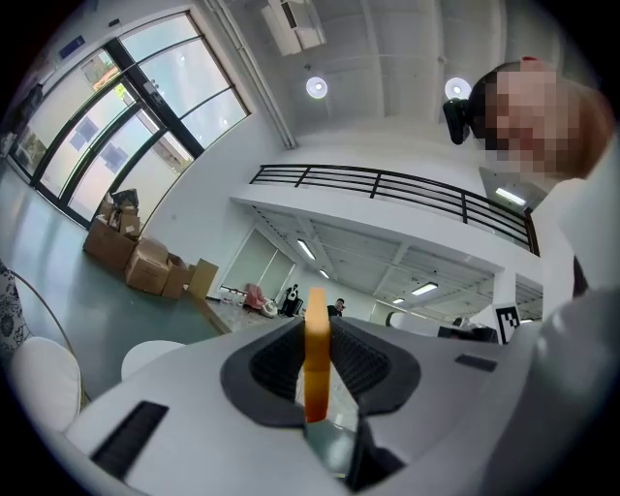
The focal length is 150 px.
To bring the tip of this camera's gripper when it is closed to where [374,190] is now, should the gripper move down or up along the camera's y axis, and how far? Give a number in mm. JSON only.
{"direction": "up", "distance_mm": 988}

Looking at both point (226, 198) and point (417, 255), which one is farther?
point (226, 198)

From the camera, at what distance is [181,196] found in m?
2.32

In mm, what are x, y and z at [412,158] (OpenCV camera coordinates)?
(2112, -1866, 2458)

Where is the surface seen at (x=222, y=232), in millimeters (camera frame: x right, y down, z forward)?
(-2287, -351, 3399)

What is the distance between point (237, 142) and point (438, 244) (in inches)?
176.02

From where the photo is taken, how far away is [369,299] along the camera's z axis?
20.936 feet

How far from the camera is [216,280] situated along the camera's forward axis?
139.93 inches

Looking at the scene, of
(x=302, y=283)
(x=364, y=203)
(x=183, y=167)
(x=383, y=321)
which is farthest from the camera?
(x=302, y=283)

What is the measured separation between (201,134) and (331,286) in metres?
7.32

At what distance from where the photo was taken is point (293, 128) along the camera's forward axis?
12.695 feet

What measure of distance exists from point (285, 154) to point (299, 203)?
2.67 metres

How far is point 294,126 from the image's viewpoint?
3.87 m

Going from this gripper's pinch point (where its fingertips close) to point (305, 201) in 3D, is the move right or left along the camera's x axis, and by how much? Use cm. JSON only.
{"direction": "left", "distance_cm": 11.1}

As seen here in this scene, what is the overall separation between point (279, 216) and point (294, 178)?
3.387 feet

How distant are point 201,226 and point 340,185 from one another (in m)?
3.15

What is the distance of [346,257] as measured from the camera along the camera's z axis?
13.152 ft

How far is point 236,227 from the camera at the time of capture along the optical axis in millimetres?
3755

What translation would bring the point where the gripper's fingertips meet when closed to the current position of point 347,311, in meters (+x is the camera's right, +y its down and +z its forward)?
(1.631, 2.954, 6.257)

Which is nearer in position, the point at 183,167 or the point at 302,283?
the point at 183,167

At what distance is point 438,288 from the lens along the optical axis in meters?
2.95

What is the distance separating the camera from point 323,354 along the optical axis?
122 mm

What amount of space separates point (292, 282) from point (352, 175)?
5.73 m

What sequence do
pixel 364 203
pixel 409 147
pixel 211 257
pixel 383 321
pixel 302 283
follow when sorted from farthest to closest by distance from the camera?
pixel 302 283 > pixel 383 321 > pixel 211 257 > pixel 409 147 > pixel 364 203

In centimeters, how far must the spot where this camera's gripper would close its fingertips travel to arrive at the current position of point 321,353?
5.0

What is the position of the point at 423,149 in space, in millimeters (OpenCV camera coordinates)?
(2527, -2198, 2468)
